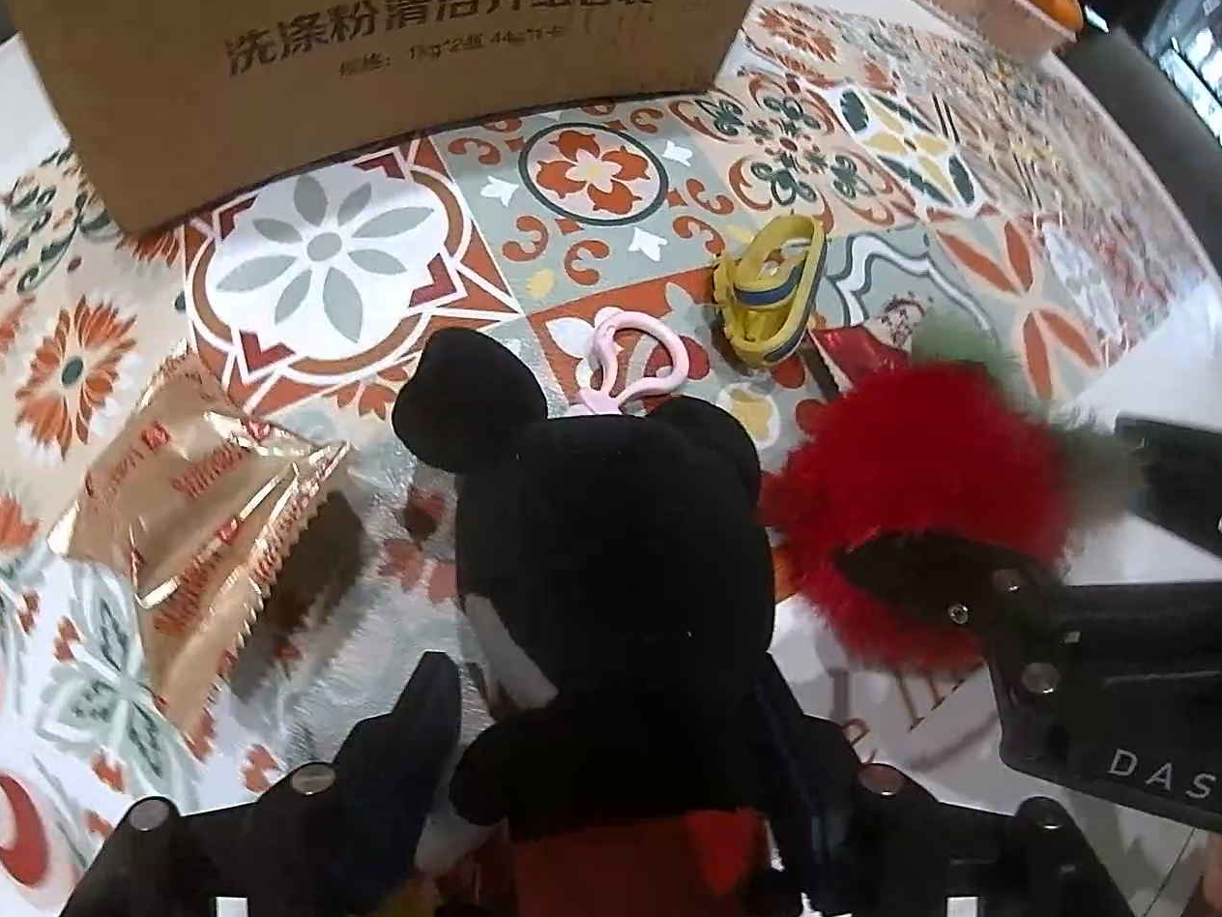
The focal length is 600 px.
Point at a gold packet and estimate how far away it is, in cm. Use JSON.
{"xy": [196, 506], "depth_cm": 10.0}
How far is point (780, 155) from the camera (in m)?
0.201
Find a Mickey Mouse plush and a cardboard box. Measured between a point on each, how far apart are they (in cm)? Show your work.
Mickey Mouse plush: at (615, 572), depth ≈ 9.0 cm
Cardboard box: at (272, 56), depth ≈ 10.8 cm
Offset across the image ≈ 16.3 cm
Depth offset = 10.8 - 9.0 = 1.8 cm
Total distance = √(offset across the image² + depth offset²) = √(16.3² + 1.8²) = 16.4 cm
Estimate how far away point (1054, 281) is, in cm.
23.0
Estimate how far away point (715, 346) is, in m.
0.169
